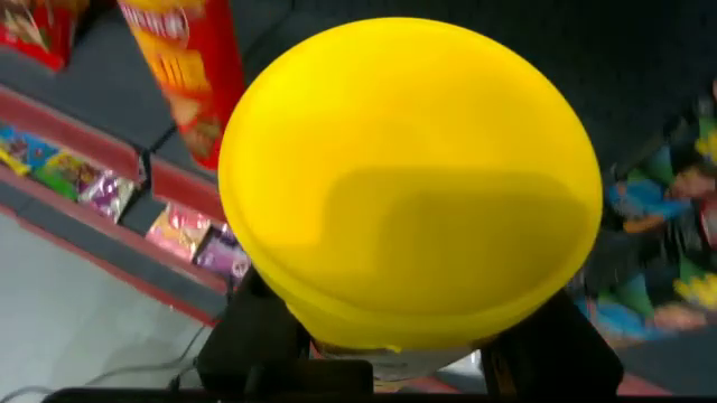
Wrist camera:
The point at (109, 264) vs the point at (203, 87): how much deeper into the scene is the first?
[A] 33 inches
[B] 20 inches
A
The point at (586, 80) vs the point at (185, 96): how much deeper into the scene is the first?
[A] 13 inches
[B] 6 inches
B
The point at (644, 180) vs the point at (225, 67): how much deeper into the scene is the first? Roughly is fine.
2 inches
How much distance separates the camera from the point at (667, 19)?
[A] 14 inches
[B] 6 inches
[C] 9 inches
A
